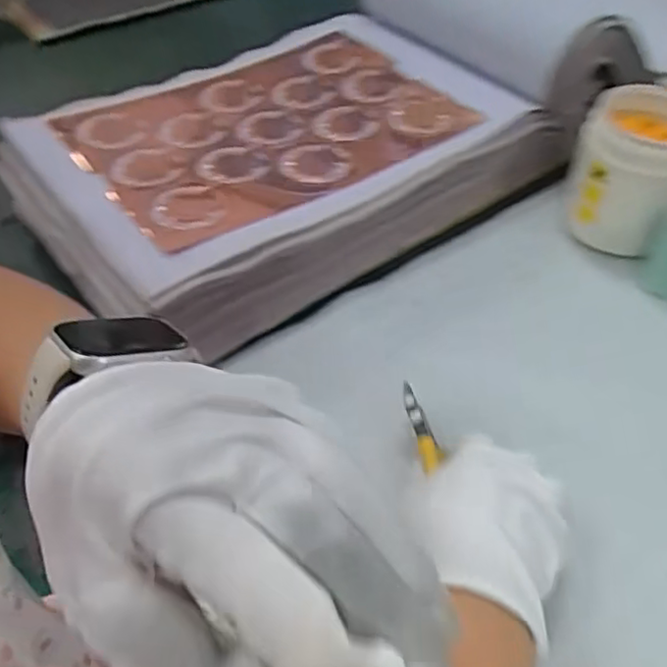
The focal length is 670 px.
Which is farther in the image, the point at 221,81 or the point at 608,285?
the point at 221,81

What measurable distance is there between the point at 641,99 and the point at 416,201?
0.197m

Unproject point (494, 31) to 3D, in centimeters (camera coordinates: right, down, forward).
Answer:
(21.4, -39.8, 90.0)

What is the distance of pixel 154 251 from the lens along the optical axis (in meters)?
0.463

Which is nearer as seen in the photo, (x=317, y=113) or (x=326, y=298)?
(x=326, y=298)

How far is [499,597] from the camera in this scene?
0.911 feet

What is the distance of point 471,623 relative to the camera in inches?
10.71

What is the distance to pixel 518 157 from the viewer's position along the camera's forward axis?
59.3 centimetres

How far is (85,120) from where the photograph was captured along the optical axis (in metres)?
0.558

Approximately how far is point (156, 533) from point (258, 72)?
553mm

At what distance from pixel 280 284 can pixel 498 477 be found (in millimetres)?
224

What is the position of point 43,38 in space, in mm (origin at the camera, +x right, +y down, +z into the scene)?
(-336, -341, 816)

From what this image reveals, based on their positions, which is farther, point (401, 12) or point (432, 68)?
point (401, 12)

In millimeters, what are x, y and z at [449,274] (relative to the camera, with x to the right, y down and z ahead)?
(93, -47, 535)

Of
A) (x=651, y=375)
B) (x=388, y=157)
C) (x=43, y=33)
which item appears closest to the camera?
(x=651, y=375)

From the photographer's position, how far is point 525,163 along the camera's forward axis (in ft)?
1.968

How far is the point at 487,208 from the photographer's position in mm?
589

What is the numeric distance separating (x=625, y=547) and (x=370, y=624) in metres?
0.277

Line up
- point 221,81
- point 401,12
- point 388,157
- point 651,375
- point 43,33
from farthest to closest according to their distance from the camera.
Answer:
1. point 401,12
2. point 43,33
3. point 221,81
4. point 388,157
5. point 651,375

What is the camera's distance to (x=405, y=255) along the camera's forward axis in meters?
0.546

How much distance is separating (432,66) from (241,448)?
57.4cm

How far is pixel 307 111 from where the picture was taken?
1.956 feet

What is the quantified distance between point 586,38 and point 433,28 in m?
0.380
